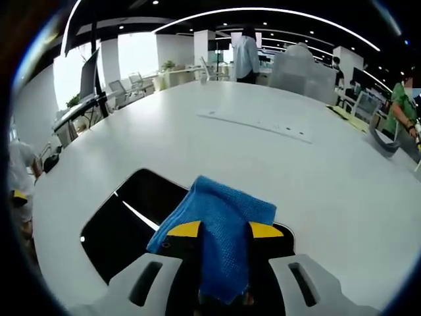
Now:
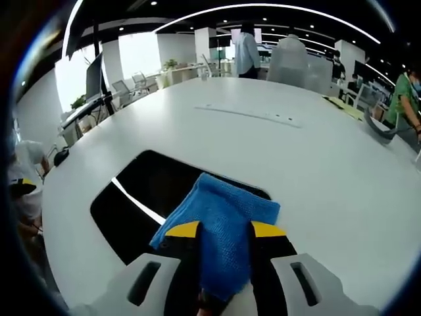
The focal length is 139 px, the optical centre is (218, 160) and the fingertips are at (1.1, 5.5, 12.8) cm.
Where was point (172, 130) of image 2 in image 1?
[168, 137]
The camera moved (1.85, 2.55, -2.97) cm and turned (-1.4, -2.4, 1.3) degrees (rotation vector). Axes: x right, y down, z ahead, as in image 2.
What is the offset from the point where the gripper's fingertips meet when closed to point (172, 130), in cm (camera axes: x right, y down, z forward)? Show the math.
Same point in image 1: (168, 137)
Lens distortion: small
Without the rotation = (168, 137) rotated by (1.4, 2.4, -1.3) degrees = (174, 135)
Disparity in y = 135 - 130 = 5 px, too small to triangulate
Estimated depth ~ 29.6 cm
Right of the camera ~ -10.5 cm
Down from the camera ~ -6.8 cm
From the fingertips = (right, down, depth) - fingertips = (-10.5, -6.8, 29.6) - (1.1, 5.5, 12.8) = (-11.6, -12.3, 16.8) cm
Between the fingers? no
